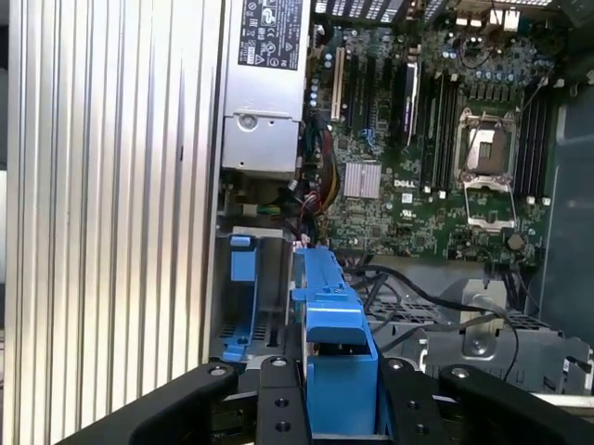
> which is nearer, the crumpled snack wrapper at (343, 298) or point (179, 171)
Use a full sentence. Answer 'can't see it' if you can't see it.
can't see it
